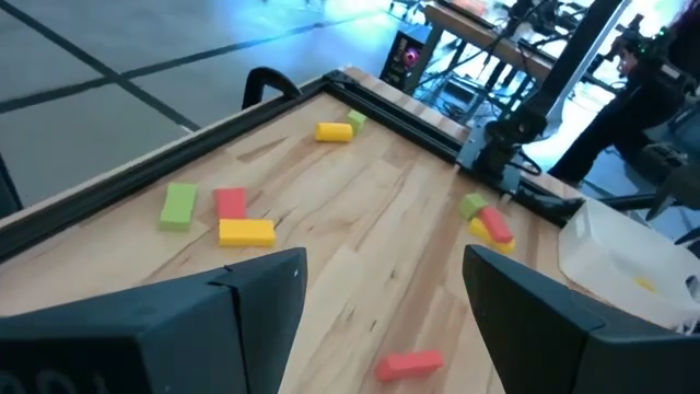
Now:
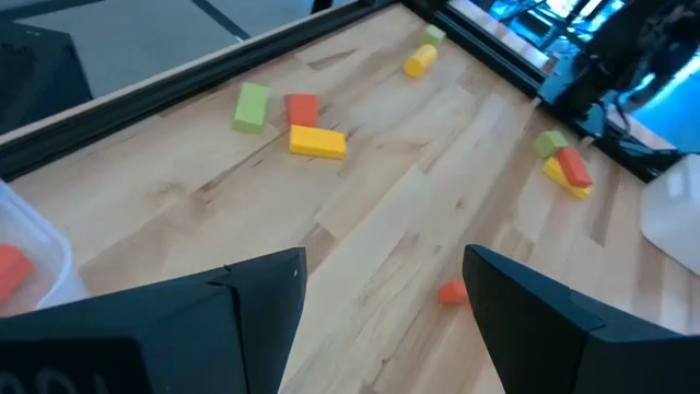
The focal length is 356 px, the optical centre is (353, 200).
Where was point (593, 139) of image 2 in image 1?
[510, 196]
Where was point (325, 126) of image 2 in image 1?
[254, 215]
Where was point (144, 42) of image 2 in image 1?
[86, 138]
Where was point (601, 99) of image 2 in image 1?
[511, 160]
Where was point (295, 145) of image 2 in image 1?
[224, 238]
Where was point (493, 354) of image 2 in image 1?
on the gripper
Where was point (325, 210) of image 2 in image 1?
hidden
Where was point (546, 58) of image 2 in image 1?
[461, 128]
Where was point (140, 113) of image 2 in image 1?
[58, 225]
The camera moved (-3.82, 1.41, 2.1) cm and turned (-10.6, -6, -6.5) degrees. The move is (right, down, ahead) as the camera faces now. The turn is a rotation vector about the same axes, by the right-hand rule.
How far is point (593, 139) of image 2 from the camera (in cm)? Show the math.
Same point in image 1: (510, 196)
Lens distortion: small
Corrected for the turn = (510, 196) rotated by (10.6, 6, 6.5) degrees = (563, 149)
Parallax in x = 563 - 593 = -30 px
Pixels from centre = 563 - 353 = 210 px
Depth = (focal length · move right - pixels from centre · move ahead) / parallax = (356 · (-3.82) - 210 · 2.1) / (-30) = (-1359.92 - 441) / (-30) = -1800.92 / (-30) = 60.0 cm
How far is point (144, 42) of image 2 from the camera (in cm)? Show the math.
Same point in image 1: (86, 138)
Lens distortion: small
Corrected for the turn = (86, 138) rotated by (10.6, 6, 6.5) degrees = (139, 46)
Parallax in x = 139 - 144 = -5 px, too small to triangulate
Estimated depth ≈ 155.9 cm
